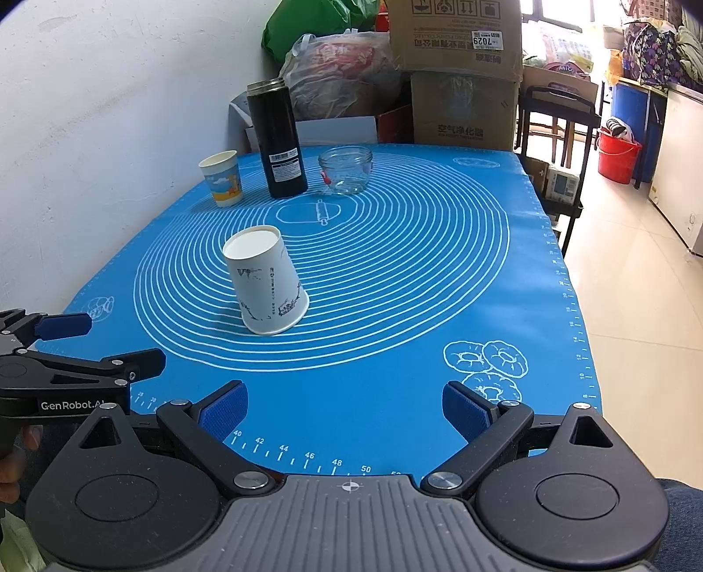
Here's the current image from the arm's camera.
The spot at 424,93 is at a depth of 62.0 cm.
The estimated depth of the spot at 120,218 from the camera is 48.2 cm.
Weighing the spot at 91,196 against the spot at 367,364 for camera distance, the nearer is the spot at 367,364.
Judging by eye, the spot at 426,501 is 5.1 cm from the camera.
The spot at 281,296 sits 27.5 cm from the camera.
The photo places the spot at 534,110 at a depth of 57.5 cm.
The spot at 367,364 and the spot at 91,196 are 54.2 cm apart.
